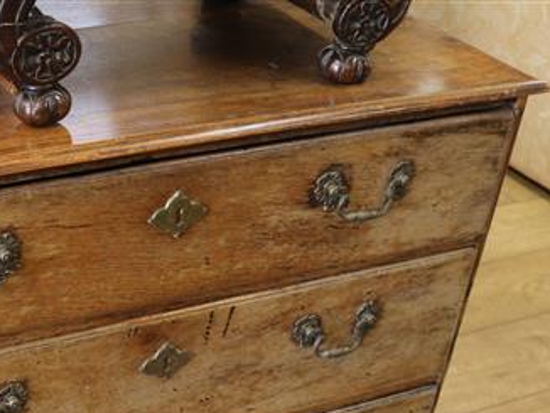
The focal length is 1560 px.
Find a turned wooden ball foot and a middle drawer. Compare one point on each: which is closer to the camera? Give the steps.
Turned wooden ball foot: pixel (43, 105), depth ~ 149.3 cm
Middle drawer: pixel (112, 396), depth ~ 167.1 cm
Depths: 149.3 < 167.1
Closer to the camera: turned wooden ball foot
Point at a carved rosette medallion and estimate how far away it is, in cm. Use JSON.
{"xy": [46, 54], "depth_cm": 146.4}
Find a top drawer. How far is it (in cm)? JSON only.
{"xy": [108, 245], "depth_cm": 155.7}
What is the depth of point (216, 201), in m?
1.578
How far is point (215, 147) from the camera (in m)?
1.544
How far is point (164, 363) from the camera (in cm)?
166.7
